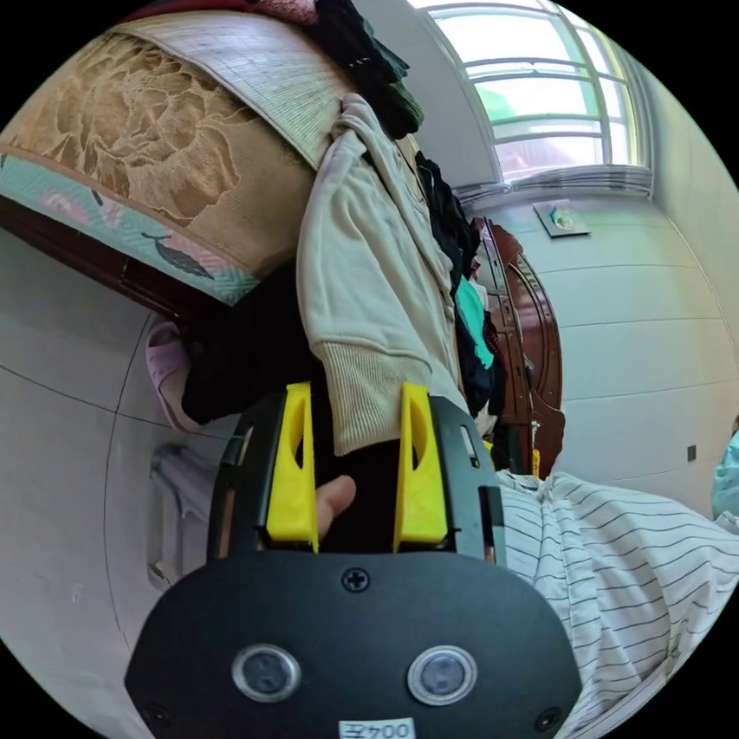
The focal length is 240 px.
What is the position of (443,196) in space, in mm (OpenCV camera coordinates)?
(800, -1856, 2206)

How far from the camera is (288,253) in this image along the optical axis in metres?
0.631

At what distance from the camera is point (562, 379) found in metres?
3.315

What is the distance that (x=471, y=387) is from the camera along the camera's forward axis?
2111 millimetres

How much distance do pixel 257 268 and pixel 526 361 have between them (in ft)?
13.405

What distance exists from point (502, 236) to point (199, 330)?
5862 mm

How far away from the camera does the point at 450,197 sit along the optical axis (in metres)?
2.248

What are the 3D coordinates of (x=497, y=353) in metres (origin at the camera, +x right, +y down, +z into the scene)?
(1.683, -0.240, 2.979)

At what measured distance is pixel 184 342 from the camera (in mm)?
1135

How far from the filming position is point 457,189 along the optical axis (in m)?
4.793

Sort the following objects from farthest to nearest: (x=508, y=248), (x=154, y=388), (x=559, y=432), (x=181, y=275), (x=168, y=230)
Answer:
(x=508, y=248), (x=559, y=432), (x=154, y=388), (x=181, y=275), (x=168, y=230)

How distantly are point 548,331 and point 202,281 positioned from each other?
4.714 meters

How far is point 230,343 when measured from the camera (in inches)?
28.46

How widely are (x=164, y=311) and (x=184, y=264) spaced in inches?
28.37

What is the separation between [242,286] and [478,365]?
220.4cm

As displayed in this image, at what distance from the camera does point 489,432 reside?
278.2 cm

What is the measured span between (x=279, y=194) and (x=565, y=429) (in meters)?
4.338

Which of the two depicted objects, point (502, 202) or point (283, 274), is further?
point (502, 202)

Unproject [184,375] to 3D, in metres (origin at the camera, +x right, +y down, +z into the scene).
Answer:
(-0.962, 0.013, 1.055)

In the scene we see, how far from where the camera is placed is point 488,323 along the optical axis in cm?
308.0

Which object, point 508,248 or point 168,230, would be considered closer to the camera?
point 168,230

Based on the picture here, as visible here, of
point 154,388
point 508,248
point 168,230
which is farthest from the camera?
point 508,248

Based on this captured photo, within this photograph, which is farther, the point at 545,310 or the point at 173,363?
the point at 545,310
